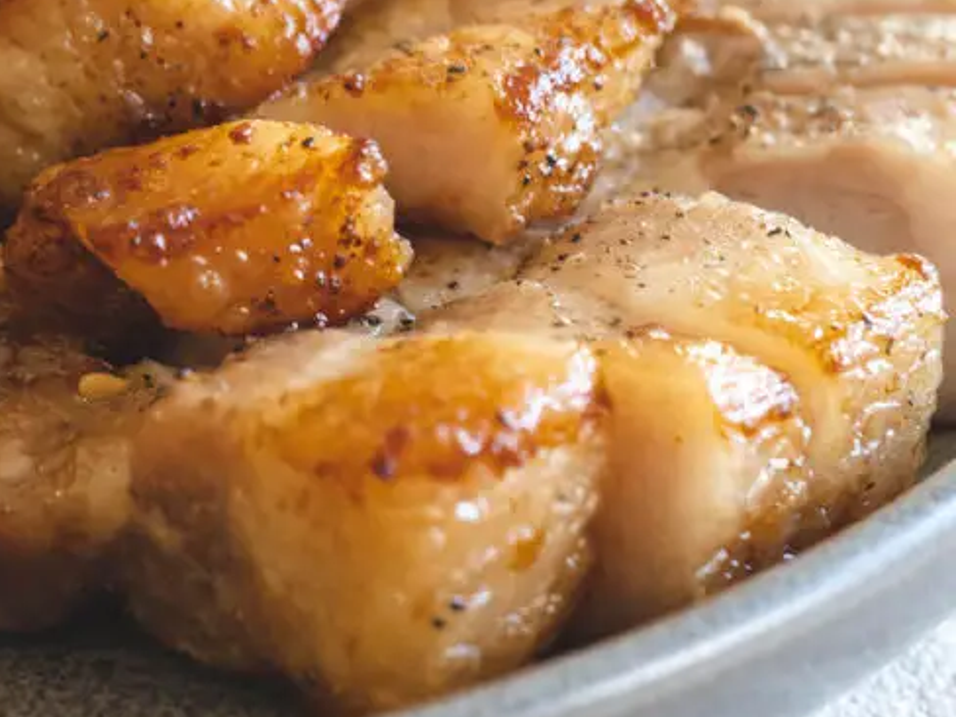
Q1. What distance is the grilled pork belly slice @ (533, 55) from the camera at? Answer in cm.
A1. It's 26.0 centimeters away.

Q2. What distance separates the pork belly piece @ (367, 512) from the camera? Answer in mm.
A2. I'd estimate 228 millimeters.

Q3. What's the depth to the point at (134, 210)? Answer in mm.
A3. It's roughly 247 millimeters from the lens.

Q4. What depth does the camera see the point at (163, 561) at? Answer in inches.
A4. About 9.5 inches.

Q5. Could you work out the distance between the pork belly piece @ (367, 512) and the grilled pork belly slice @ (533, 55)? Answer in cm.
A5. About 4.5 centimeters, straight-line.

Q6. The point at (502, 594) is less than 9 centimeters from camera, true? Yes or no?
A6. no

